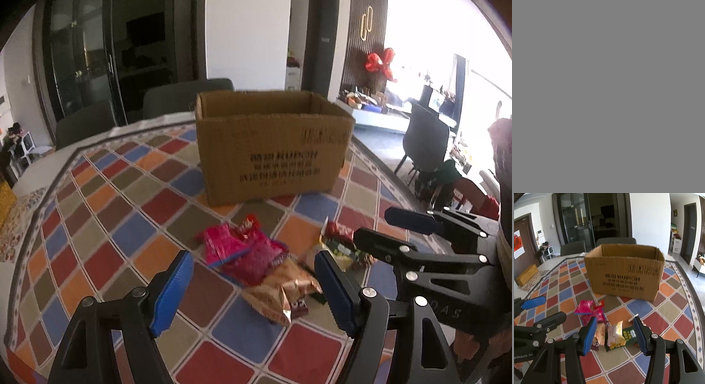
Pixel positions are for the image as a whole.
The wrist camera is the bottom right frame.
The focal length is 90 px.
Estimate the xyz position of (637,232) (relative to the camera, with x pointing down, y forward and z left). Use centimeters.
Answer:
(-86.3, 114.9, -41.6)

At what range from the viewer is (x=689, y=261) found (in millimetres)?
1871

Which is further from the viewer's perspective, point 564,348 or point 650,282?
point 650,282

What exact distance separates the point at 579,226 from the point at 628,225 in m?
0.998

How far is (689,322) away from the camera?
7.59 inches

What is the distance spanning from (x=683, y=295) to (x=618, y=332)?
308 mm

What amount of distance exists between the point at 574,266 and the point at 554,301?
323 millimetres

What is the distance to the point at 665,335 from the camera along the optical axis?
0.189m

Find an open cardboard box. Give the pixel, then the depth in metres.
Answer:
[625, 275], 0.250 metres

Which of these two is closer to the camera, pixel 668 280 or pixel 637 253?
pixel 637 253

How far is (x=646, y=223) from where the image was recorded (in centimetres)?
100.0

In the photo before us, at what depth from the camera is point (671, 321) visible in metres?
0.217

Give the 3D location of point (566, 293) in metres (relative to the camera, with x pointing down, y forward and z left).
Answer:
(0.019, 0.383, 0.197)

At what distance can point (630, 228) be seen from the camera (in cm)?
113.0

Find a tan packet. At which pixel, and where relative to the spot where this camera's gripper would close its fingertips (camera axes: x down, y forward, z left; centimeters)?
(600,334), offset (6.2, 6.6, 3.2)

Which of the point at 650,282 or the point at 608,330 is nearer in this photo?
the point at 608,330

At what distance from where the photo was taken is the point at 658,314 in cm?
24.6

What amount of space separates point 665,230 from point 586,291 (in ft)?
4.643

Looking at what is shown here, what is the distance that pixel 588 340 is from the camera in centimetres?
7.7

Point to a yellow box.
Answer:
(527, 276)
